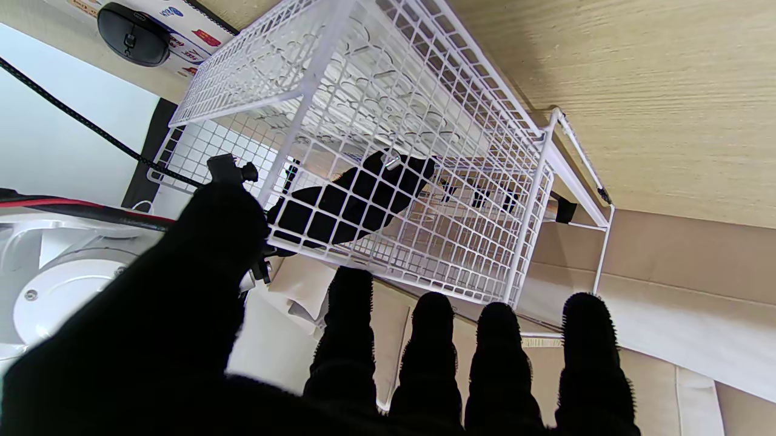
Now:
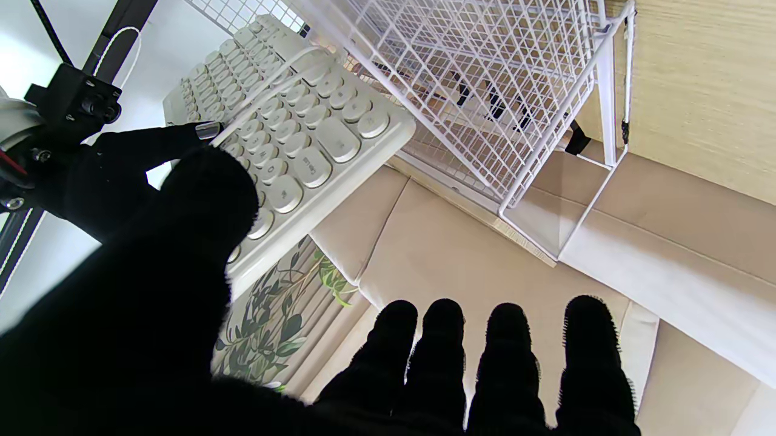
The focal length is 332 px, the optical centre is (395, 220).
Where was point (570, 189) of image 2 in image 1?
[574, 258]
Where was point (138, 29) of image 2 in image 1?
[150, 202]
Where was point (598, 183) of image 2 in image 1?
[599, 246]
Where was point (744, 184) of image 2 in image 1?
[739, 219]
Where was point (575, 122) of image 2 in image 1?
[554, 195]
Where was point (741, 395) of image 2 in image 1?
out of view
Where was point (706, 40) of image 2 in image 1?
[635, 123]
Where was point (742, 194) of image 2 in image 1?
[743, 227]
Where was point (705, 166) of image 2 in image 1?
[693, 211]
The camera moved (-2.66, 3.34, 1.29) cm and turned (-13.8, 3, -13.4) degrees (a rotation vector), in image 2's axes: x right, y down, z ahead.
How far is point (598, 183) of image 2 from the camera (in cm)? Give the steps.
In image 1: (599, 246)
Lens distortion: small
With the camera's turn undone = (599, 246) rotated by (13.8, -3, 13.4) degrees = (573, 210)
Parallax in y = 210 - 183 = 27 px
Pixels from centre = 210 - 220 = -10 px
Depth = (focal length * move down - pixels from centre * move ahead) / parallax = (332 * 3.34 - (-10) * 1.29) / 27 = (1108.88 - (-12.9)) / 27 = 1121.78 / 27 = 41.5 cm
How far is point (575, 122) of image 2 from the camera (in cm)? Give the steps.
In image 1: (554, 195)
Lens distortion: small
With the camera's turn undone = (554, 195) rotated by (13.8, -3, 13.4) degrees = (549, 151)
Parallax in y = 151 - 122 = 29 px
Pixels from centre = 151 - 220 = -69 px
Depth = (focal length * move down - pixels from centre * move ahead) / parallax = (332 * 3.34 - (-69) * 1.29) / 29 = (1108.88 - (-89.01)) / 29 = 1197.89 / 29 = 41.3 cm
